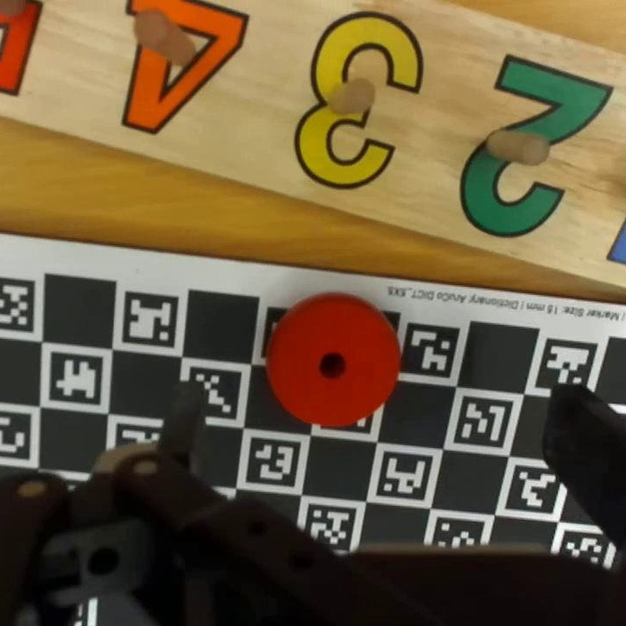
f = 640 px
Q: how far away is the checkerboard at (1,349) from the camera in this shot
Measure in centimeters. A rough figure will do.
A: around 18 cm
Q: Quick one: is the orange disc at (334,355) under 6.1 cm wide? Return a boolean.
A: true
